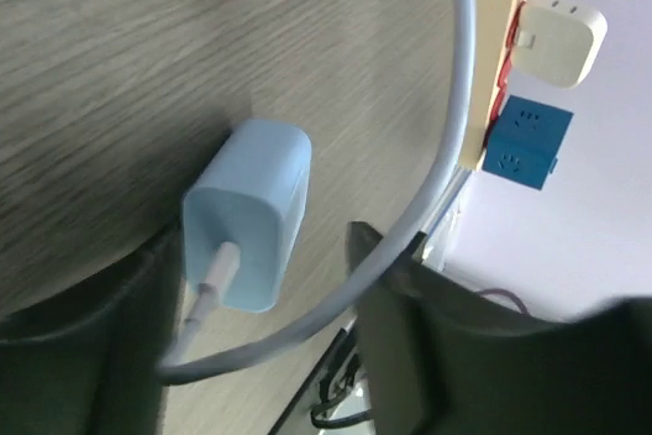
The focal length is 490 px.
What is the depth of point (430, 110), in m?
0.37
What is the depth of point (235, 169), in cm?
13.2
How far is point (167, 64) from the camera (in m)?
0.13
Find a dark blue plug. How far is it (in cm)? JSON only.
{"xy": [529, 132], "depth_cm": 44.1}
